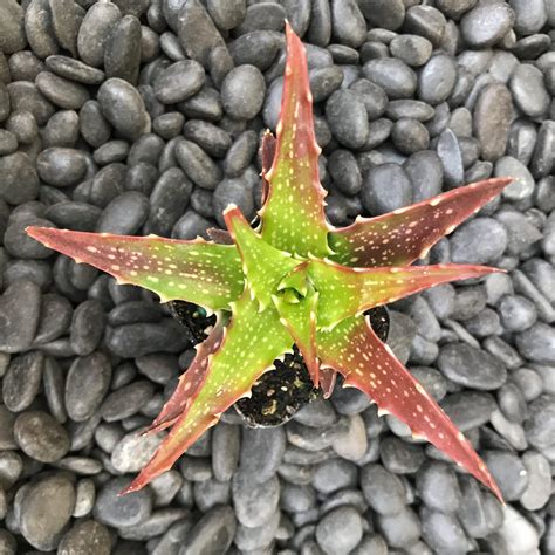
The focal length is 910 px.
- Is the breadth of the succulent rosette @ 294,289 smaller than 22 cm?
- Yes.
